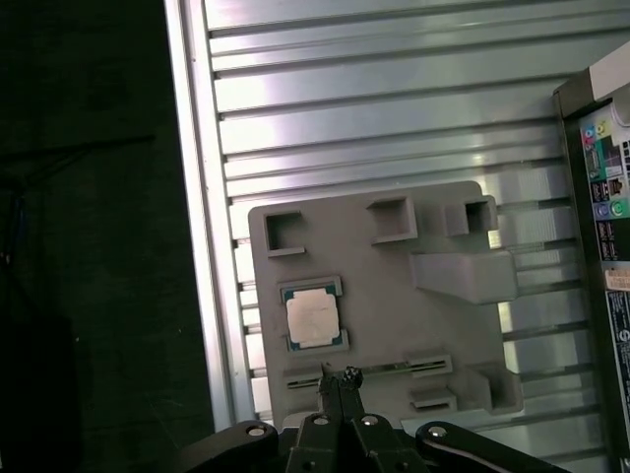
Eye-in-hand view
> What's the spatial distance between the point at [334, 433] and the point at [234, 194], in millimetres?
289
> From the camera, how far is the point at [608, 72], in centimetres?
30
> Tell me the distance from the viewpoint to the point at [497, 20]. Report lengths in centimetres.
37
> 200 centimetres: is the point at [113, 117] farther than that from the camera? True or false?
False
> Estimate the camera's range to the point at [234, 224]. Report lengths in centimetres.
36
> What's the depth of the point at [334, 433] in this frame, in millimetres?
103
